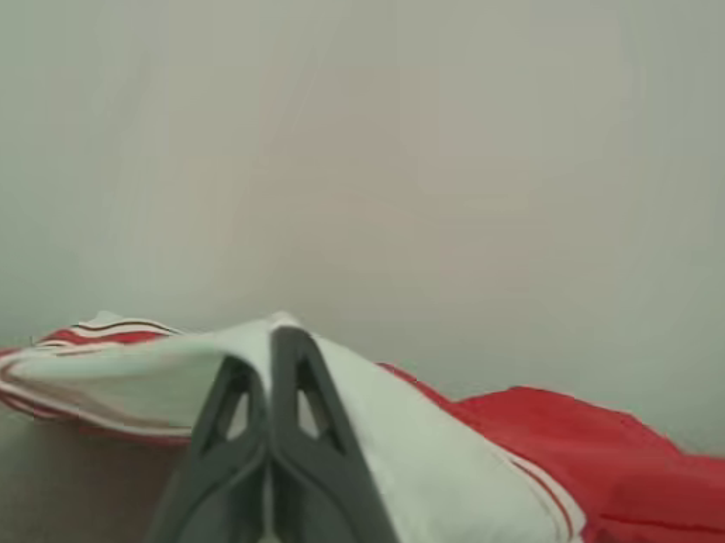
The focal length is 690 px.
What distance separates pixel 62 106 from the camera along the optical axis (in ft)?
1.35

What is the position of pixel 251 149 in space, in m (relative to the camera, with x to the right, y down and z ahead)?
(-0.076, -0.083, 0.467)

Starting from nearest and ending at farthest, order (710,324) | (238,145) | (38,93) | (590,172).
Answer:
(38,93) < (238,145) < (590,172) < (710,324)

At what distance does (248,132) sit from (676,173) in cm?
36.2

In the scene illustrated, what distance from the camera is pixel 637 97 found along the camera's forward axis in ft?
1.85

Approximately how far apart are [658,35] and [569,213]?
14.5cm

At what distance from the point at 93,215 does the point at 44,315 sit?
0.08m

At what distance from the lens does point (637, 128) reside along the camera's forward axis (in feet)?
1.88

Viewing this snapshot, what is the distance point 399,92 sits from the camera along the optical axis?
1.608 ft

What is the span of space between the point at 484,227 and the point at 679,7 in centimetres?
21.3

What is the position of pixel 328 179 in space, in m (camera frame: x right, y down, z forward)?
(-0.025, -0.066, 0.496)

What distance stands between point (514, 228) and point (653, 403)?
0.27 meters

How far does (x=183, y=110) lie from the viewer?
17.35 inches

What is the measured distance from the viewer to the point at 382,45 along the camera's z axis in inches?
18.64

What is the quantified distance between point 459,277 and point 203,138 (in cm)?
23.8

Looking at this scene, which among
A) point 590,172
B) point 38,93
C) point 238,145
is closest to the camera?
point 38,93

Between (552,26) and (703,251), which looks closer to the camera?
(552,26)

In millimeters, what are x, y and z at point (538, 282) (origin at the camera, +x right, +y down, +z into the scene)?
(144, 9, 600)

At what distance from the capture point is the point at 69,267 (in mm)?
452

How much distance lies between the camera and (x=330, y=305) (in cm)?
53.9

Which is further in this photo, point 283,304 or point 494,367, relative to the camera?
point 494,367

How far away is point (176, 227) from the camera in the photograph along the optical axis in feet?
1.54

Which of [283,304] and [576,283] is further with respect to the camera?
[576,283]
